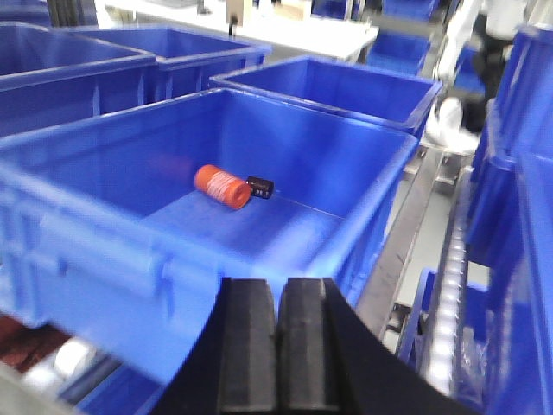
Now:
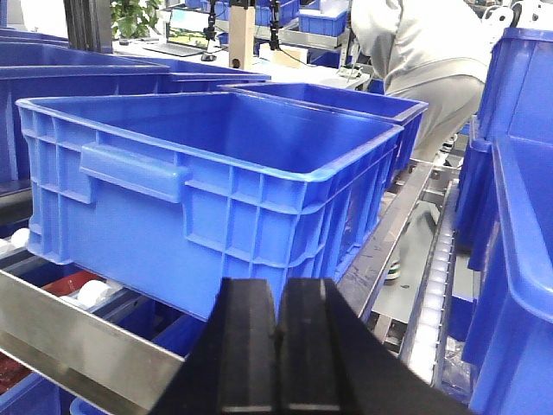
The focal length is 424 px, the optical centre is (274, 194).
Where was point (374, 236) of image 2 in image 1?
[380, 260]
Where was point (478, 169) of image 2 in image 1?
[497, 185]
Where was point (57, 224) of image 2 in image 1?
[27, 284]
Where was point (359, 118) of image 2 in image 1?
[367, 124]
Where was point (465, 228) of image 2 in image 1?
[478, 245]
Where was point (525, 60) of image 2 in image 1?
out of view
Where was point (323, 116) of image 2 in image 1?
[327, 120]
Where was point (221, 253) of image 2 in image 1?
hidden
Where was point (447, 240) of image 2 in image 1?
[457, 257]
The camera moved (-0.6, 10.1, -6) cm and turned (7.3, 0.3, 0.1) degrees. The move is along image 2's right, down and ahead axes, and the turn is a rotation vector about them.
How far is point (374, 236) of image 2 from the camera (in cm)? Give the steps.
Same point in image 1: (380, 260)
Lens distortion: small
Without the rotation = (380, 260) rotated by (-7.3, -0.3, -0.1) degrees = (381, 316)
Parallax in y = 316 − 236 = 80 px
Pixels from centre = 316 − 194 = 122 px
Depth = (focal length × move down − pixels from centre × move ahead) / parallax = (424 × 10.1 − 122 × (-6)) / 80 = (4282.4 − (-732)) / 80 = 5014.4 / 80 = 62.7 cm
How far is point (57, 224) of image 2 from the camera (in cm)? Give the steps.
Same point in image 1: (27, 284)
Lens distortion: small
Without the rotation = (27, 284) rotated by (-7.3, -0.3, -0.1) degrees = (15, 343)
Parallax in y = 343 − 224 = 119 px
Pixels from centre = 343 − 194 = 149 px
Depth = (focal length × move down − pixels from centre × move ahead) / parallax = (424 × 10.1 − 149 × (-6)) / 119 = (4282.4 − (-894)) / 119 = 5176.4 / 119 = 43.5 cm
